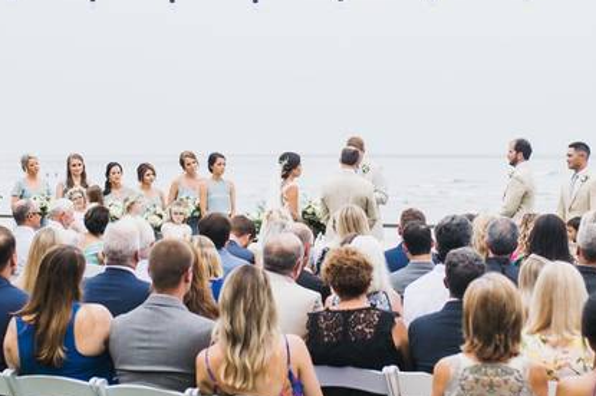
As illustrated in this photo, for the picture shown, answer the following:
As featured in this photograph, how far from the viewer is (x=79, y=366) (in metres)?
4.35

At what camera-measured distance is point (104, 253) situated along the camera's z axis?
4970 mm

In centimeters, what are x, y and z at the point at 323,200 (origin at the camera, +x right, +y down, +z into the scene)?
(23, 1, 929)

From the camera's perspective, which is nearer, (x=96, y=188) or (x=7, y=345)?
(x=7, y=345)

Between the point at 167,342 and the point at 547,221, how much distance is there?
2.22 metres

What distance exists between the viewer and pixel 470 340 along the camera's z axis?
359cm

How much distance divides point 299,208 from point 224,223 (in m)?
3.59

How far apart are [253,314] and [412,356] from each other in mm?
918

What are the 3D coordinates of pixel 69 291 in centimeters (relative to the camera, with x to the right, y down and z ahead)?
(-93, 38, 432)

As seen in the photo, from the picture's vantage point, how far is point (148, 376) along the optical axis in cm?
415

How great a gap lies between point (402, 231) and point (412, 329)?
5.07ft

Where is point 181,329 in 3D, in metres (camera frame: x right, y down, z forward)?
(-0.45, 0.51, 4.12)

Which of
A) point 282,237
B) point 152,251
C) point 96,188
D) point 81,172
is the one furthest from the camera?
point 81,172

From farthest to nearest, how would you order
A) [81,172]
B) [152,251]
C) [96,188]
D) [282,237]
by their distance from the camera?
[81,172]
[96,188]
[282,237]
[152,251]

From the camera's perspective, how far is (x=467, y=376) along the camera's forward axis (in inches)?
141

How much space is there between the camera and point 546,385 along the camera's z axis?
144 inches

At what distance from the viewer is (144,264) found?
6.83 metres

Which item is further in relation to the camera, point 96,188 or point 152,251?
point 96,188

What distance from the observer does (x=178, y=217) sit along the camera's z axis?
31.5 ft

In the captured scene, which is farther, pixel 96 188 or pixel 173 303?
pixel 96 188

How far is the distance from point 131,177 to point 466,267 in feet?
123

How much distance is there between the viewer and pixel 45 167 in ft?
196

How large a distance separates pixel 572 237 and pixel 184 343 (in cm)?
495
